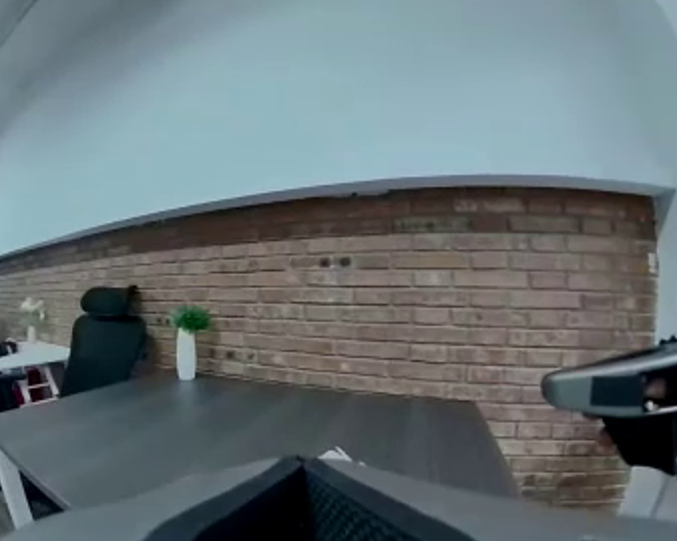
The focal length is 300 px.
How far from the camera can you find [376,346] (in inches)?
38.97

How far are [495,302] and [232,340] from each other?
3.131 ft

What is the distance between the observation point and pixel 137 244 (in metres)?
1.31

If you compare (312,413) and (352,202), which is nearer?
(312,413)

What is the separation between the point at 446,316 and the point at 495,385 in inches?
10.65

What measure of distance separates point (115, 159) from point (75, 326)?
87.9 cm

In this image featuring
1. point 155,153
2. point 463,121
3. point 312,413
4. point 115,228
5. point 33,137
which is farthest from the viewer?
point 33,137

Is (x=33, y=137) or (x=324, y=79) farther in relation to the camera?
(x=33, y=137)

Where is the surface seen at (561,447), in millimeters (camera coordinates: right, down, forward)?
(760, 554, 803)

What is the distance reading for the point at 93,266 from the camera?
1397mm

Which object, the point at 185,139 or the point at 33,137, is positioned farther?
the point at 33,137

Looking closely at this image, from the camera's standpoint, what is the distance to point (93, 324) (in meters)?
1.18

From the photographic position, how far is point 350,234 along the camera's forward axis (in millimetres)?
1051

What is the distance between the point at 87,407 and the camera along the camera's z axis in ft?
2.10

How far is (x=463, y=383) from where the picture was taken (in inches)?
35.84

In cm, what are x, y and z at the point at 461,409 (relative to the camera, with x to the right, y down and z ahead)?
(37.5, 40.3, 82.9)

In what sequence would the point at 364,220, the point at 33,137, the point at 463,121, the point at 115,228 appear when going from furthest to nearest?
the point at 33,137, the point at 115,228, the point at 364,220, the point at 463,121

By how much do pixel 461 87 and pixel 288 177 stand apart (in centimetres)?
61.4

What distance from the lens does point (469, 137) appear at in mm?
851

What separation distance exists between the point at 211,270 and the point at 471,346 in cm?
100.5

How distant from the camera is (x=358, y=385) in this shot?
989mm

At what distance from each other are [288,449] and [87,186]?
1.63m

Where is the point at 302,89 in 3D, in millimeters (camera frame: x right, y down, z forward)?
(-112, -638, 997)
